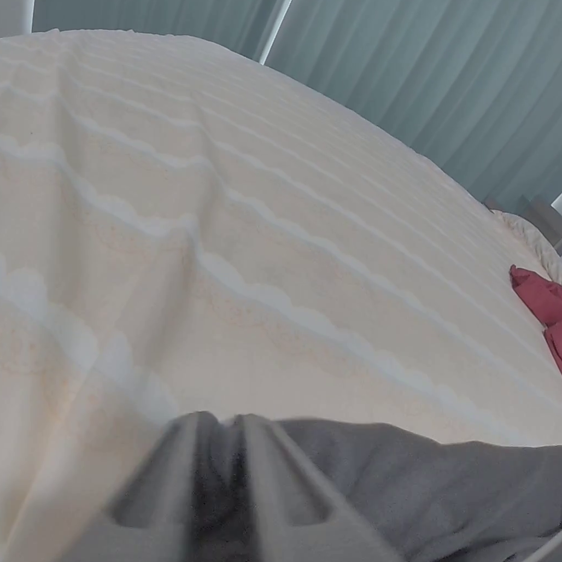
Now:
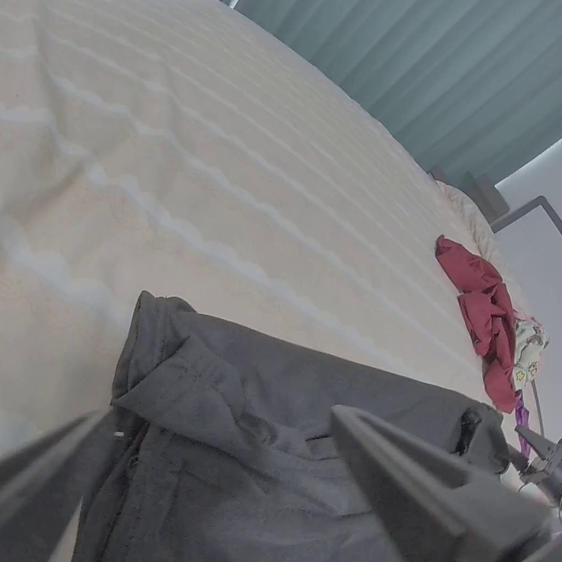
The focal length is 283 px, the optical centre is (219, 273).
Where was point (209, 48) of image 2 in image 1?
[242, 93]
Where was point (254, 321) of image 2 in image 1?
[320, 391]
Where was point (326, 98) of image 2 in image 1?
[368, 135]
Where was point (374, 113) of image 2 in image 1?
[417, 150]
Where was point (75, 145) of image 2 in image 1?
[88, 177]
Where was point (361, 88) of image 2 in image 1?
[400, 126]
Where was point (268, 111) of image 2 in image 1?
[311, 145]
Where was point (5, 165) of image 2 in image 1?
[3, 196]
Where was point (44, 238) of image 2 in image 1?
[29, 277]
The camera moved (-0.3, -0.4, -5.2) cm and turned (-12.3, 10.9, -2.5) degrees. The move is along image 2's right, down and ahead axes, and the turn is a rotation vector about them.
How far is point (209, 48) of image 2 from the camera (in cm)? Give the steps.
In image 1: (242, 93)
Lens distortion: too large to triangulate
Estimated depth ≈ 41.6 cm
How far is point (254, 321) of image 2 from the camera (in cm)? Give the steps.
In image 1: (320, 391)
Lens distortion: too large to triangulate
Estimated depth ≈ 19.2 cm
